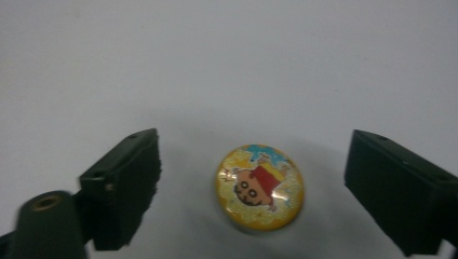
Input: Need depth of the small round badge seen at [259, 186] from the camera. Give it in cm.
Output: 11.8 centimeters
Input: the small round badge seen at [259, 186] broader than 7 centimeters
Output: no
